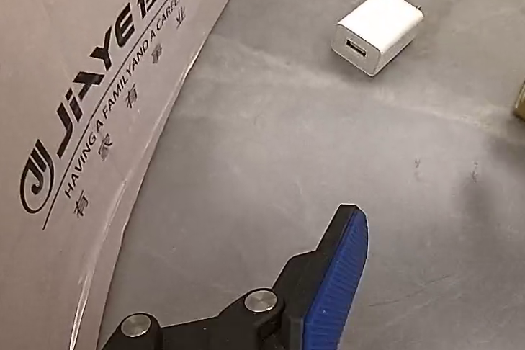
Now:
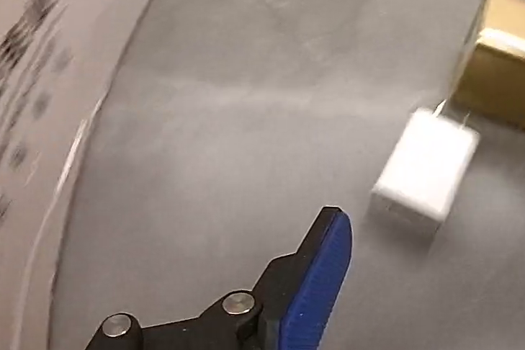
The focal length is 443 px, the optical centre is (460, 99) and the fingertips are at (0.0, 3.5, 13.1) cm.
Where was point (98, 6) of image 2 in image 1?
out of view
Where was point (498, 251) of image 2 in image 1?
out of view
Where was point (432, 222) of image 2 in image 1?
[485, 228]
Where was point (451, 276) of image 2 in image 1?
[492, 280]
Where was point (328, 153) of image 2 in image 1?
[408, 149]
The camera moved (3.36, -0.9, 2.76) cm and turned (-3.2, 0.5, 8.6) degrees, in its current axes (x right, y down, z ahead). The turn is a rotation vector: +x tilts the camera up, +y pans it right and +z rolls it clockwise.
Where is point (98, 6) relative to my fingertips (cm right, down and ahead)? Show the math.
In image 1: out of view, so can't triangulate
Estimated depth ≈ 13.7 cm
Right of the camera ≈ -15.3 cm
Down from the camera ≈ -4.0 cm
From the fingertips = (right, down, depth) - fingertips = (-15.3, -4.0, 13.7) - (0.0, 3.5, 13.1) = (-15.3, -7.5, 0.6) cm
Would the fingertips close on that exact spot? no
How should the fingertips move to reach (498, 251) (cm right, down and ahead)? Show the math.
In image 1: out of view, so can't triangulate
Estimated depth ≈ 17.8 cm
Right of the camera ≈ 1.6 cm
Down from the camera ≈ 6.4 cm
From the fingertips = (right, down, depth) - fingertips = (1.6, 6.4, 17.8) - (0.0, 3.5, 13.1) = (1.6, 2.9, 4.7) cm
Would the fingertips close on that exact spot? no
